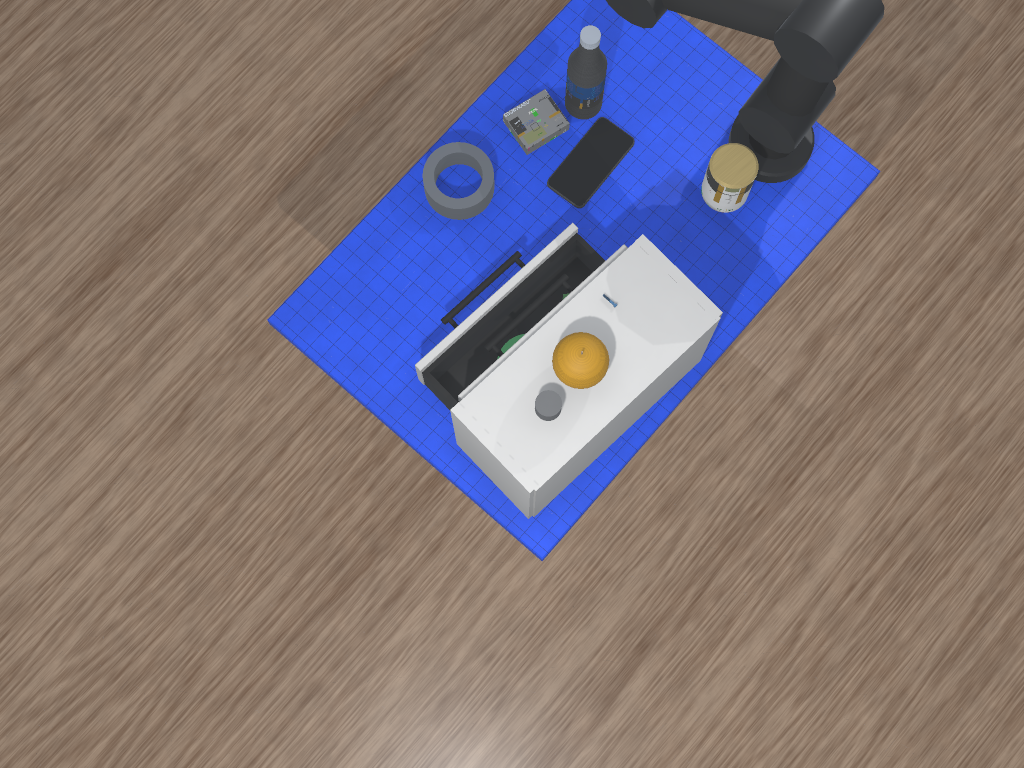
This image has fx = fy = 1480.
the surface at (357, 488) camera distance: 3.04 m.
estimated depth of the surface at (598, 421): 2.01 m.
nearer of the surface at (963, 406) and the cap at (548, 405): The cap at (548, 405).
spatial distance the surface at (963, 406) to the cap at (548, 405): 1.42 m.
